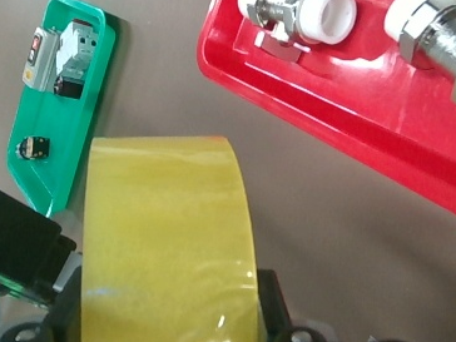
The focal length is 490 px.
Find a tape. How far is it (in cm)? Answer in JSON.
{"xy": [171, 286], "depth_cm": 14.6}
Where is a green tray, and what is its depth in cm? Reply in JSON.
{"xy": [48, 115], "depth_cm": 84.1}
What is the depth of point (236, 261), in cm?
14.7
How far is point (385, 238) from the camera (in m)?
0.33
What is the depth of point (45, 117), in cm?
84.5
